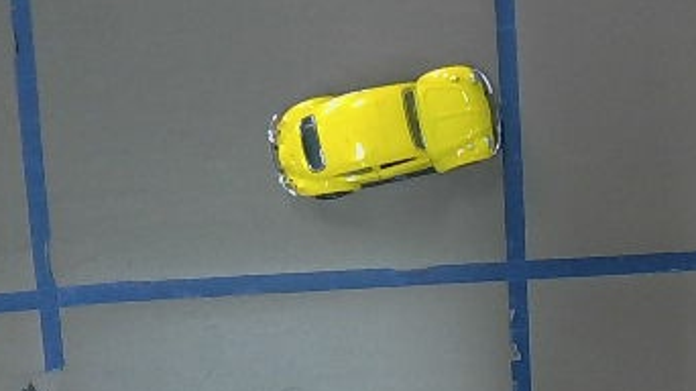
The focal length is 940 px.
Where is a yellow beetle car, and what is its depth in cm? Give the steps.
Pixel: (334, 145)
Edges: (275, 159), (497, 106)
Apparent size = √((497 − 275)² + (159 − 106)²) = 228 px
True size ≈ 11.3 cm
Depth = focal length × true size / apparent size = 940 × 11.3 / 228 = 46.6 cm
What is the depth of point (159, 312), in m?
0.488
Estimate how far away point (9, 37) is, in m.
0.474
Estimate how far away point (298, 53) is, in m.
0.478
